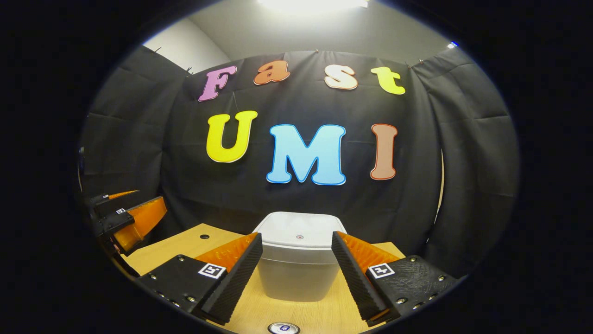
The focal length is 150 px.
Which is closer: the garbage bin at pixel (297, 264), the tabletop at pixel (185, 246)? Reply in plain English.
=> The garbage bin sits closer.
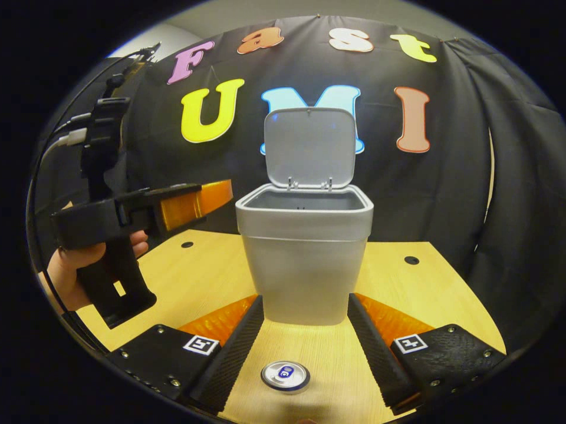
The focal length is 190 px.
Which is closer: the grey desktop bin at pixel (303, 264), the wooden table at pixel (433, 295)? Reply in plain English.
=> The grey desktop bin sits closer.
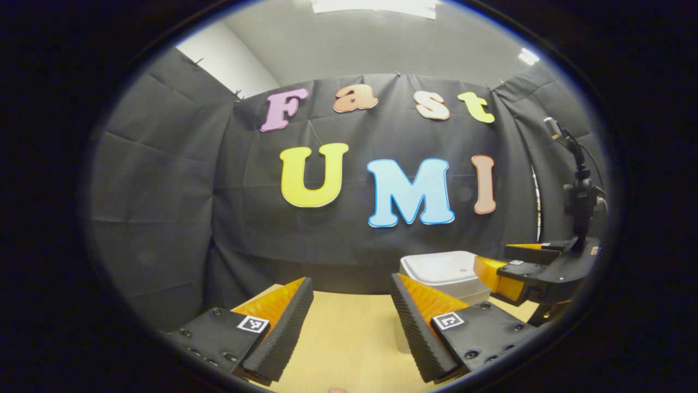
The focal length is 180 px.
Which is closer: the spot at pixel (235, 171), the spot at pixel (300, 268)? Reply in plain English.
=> The spot at pixel (300, 268) sits closer.
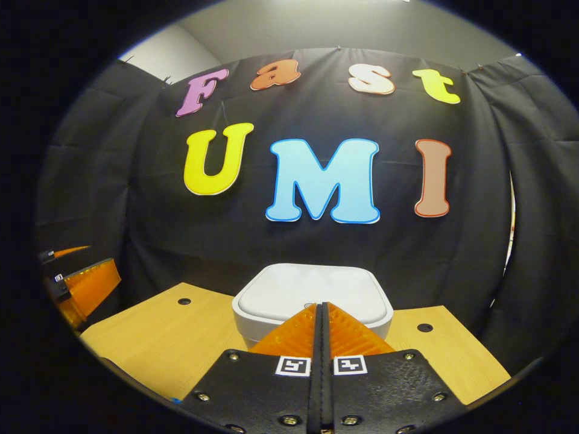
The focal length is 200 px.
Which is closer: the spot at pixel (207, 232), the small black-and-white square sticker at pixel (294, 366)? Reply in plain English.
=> The small black-and-white square sticker at pixel (294, 366) sits closer.
